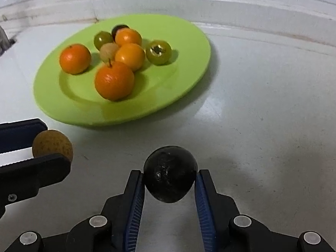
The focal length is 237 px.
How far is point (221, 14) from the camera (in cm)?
31.6
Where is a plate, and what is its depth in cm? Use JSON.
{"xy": [188, 68], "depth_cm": 24.2}
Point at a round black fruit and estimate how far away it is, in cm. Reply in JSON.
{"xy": [171, 179], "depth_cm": 10.9}
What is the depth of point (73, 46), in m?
0.262
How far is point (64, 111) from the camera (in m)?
0.216
